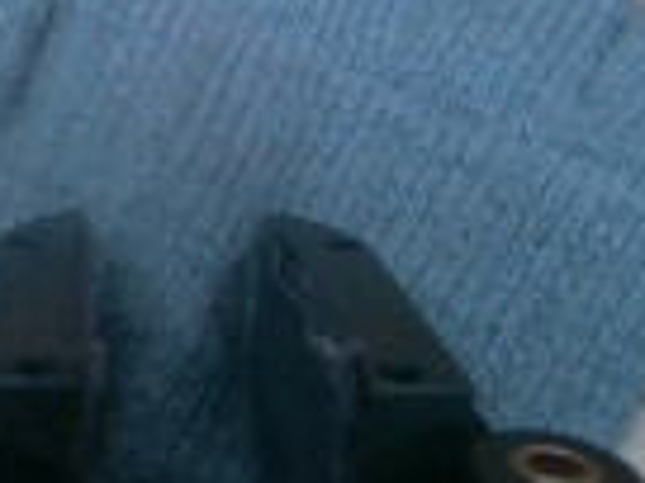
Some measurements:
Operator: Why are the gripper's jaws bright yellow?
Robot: They are not yellow; they are black.
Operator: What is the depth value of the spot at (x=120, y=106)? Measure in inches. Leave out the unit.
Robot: 4.2
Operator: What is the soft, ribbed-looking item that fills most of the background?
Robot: It appears to be a piece of fabric.
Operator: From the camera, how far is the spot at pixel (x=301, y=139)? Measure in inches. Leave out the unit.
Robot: 4.3
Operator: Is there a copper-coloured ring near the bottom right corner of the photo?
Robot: Yes, there is.
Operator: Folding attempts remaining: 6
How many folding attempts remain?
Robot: There are 6 folding attempts remaining.
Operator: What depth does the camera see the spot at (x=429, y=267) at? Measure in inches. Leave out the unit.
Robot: 4.2
